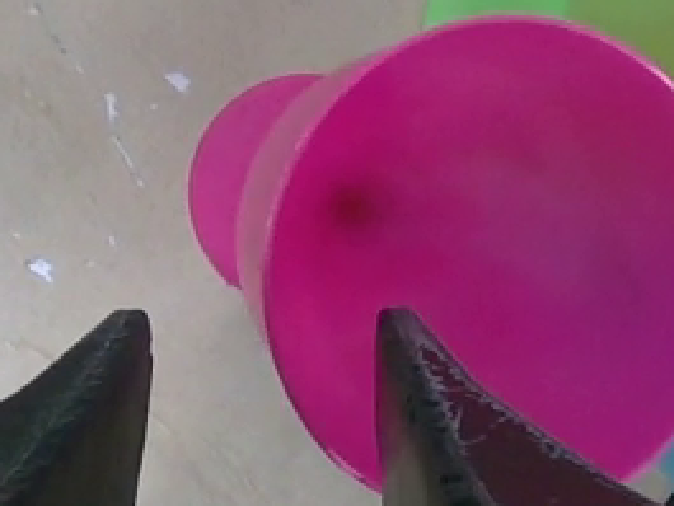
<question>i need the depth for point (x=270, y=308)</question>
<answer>About 16.5 centimetres</answer>
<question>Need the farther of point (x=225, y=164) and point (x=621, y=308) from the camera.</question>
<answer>Point (x=225, y=164)</answer>
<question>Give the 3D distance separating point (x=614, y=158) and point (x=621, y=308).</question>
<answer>About 2.9 centimetres</answer>
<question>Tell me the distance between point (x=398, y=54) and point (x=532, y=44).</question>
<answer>About 2.5 centimetres</answer>
